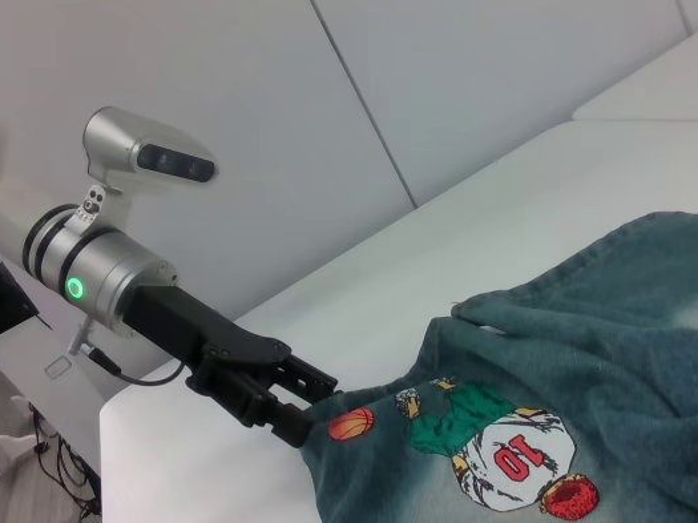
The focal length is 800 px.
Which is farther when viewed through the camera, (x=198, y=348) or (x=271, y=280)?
(x=271, y=280)

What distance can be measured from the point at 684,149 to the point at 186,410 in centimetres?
47.7

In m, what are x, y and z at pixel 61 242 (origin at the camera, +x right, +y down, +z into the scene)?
(-0.180, -0.012, 0.514)

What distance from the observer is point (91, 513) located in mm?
2111

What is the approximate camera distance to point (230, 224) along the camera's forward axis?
846 mm

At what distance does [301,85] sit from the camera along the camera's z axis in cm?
82.7

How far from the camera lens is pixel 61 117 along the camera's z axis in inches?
30.12

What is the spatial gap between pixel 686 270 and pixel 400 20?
0.462 m

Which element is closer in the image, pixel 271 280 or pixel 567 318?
pixel 567 318

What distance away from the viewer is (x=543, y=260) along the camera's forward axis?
2.016 feet

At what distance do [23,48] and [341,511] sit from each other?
53.2cm

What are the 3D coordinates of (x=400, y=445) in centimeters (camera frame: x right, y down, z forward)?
(2.9, 10.4, 45.4)

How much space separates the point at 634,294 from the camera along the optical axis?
0.496 metres

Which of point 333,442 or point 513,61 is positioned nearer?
point 333,442

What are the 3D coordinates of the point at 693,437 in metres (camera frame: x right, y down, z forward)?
(0.137, 0.070, 0.317)

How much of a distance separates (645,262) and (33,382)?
137.6cm

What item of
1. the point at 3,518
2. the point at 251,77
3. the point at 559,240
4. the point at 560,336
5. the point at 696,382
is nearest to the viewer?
the point at 696,382

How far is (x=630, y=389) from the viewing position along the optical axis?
0.371m

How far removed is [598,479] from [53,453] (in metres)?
2.529

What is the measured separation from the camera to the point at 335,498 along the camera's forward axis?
445 mm

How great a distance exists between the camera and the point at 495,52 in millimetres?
885

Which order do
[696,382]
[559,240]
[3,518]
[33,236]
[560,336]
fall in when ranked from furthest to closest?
[3,518] > [559,240] > [33,236] > [560,336] > [696,382]

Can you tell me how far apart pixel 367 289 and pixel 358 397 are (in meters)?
0.250
